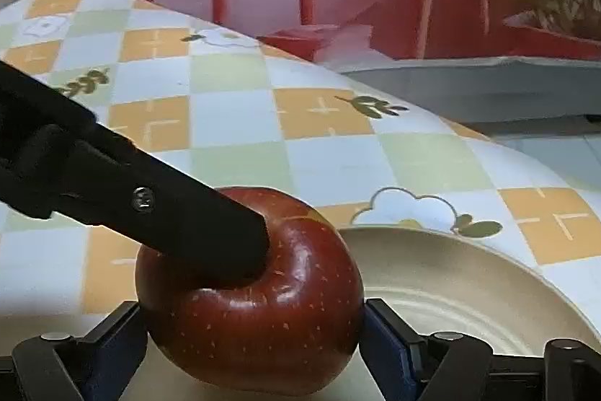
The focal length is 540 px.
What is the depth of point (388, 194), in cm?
27.6
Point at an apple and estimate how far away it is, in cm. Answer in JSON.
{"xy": [283, 332], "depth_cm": 12.0}
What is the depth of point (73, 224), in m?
0.278
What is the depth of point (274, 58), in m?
0.395
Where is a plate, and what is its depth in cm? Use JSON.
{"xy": [443, 283], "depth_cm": 21.3}
